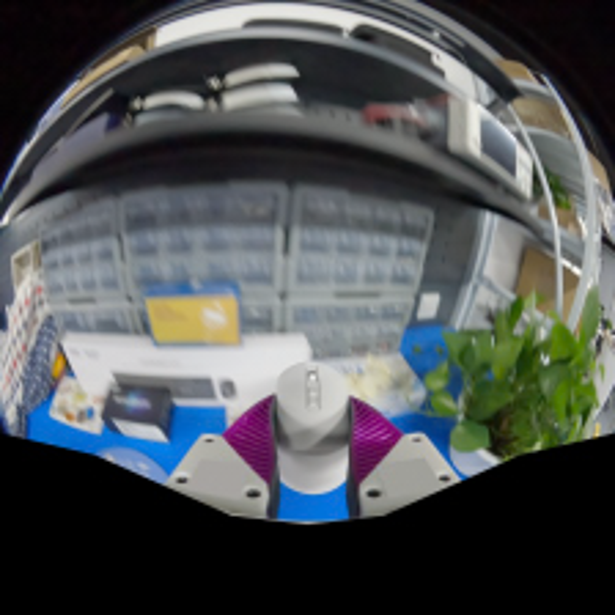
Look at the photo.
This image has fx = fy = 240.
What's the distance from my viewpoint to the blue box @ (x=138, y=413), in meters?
That's 0.30m.

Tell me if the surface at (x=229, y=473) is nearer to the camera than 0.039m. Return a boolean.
False

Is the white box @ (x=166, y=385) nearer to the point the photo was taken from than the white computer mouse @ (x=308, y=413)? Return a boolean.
False

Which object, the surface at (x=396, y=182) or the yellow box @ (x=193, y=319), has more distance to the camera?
The surface at (x=396, y=182).

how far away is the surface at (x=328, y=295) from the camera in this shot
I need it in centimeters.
Roughly 43cm.

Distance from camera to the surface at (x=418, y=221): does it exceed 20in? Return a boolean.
False

